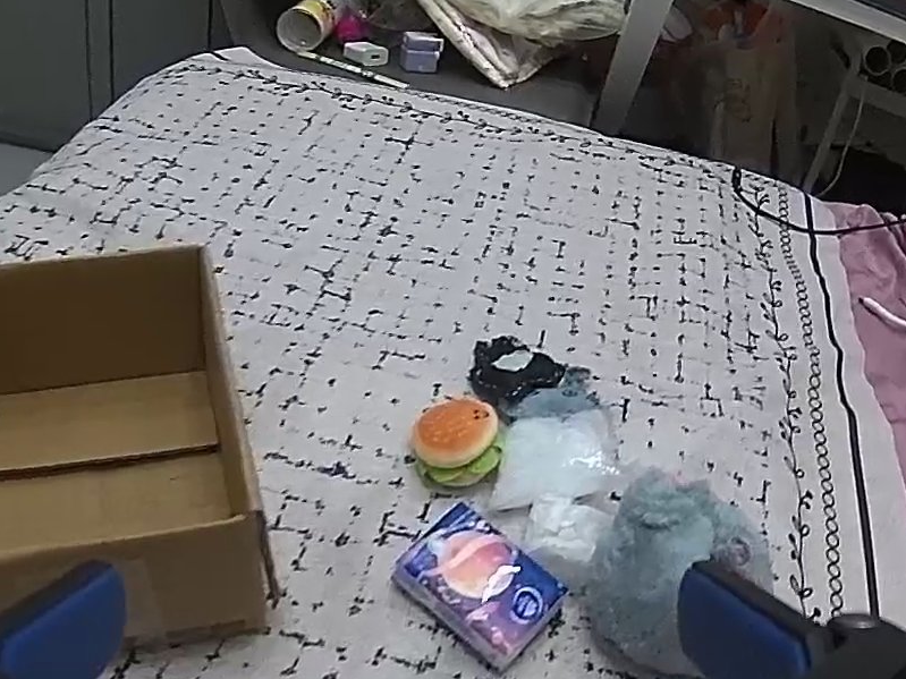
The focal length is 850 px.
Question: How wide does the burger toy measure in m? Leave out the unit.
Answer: 0.050

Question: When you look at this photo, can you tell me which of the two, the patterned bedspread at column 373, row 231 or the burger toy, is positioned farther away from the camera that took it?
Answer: patterned bedspread

